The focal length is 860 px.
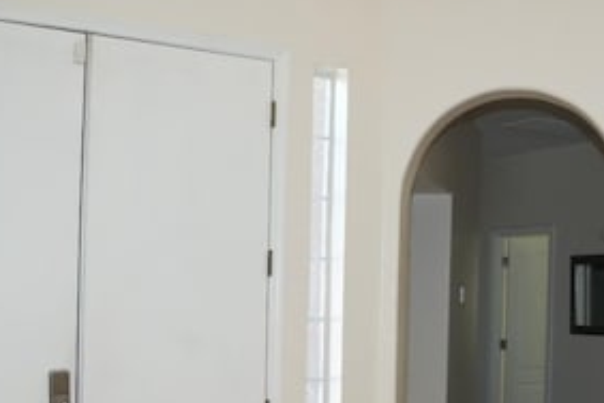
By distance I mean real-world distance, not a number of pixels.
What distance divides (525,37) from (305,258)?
4.62 feet

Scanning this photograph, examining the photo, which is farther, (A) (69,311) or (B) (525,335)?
(B) (525,335)

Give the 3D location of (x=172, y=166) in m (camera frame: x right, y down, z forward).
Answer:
(-0.52, -0.14, 3.62)

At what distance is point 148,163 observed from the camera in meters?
3.58

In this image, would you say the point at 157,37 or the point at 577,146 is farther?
the point at 577,146

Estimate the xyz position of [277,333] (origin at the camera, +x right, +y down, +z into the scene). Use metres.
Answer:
(-0.10, 0.57, 3.72)

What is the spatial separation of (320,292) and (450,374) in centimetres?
228

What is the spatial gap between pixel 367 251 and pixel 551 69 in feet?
3.83

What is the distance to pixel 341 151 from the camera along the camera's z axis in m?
3.96

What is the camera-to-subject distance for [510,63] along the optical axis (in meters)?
3.88

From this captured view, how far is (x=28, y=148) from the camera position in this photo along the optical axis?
342cm

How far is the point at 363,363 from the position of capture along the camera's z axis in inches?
153

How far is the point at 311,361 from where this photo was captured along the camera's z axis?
12.7ft

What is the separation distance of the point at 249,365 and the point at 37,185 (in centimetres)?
111

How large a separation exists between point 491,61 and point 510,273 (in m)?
4.64

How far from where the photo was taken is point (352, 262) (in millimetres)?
3895

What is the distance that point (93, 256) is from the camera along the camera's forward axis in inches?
137

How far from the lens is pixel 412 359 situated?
19.1ft

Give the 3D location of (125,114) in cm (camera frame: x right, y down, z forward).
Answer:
(-69, -34, 357)

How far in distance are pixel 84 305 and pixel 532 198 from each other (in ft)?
17.0

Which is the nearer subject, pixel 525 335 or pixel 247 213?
pixel 247 213
